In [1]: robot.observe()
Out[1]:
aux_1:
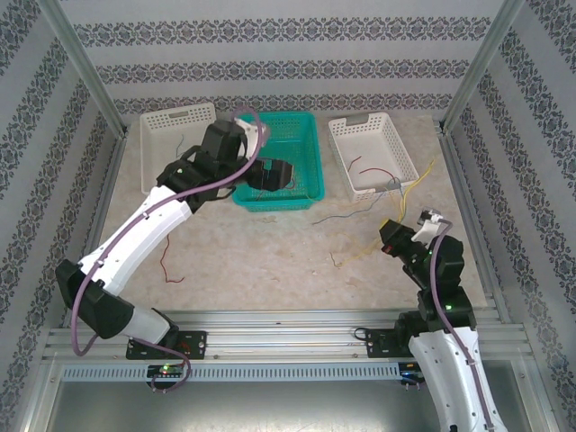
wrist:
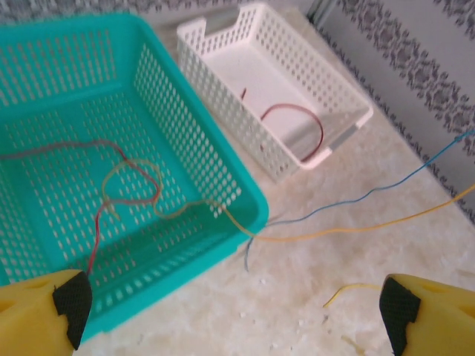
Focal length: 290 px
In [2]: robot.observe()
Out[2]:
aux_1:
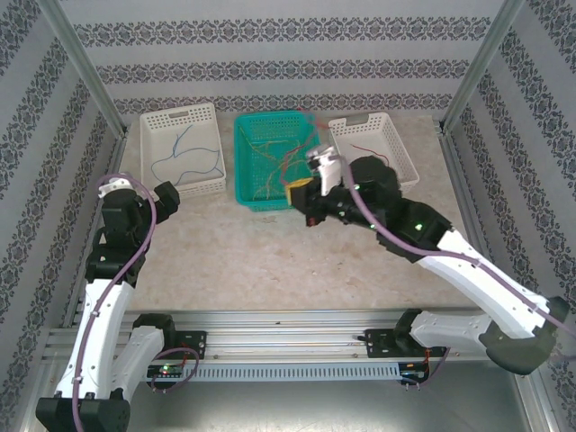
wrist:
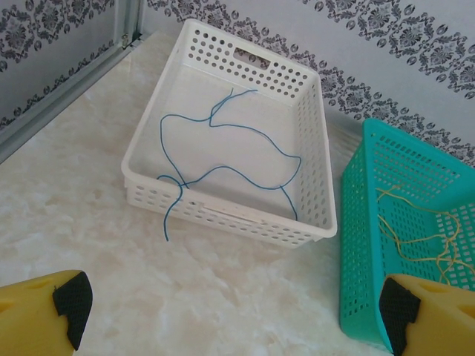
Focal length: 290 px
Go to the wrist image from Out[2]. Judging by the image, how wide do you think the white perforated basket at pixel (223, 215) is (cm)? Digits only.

25.5

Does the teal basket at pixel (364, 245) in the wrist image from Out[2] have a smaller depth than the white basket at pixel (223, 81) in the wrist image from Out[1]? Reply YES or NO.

YES

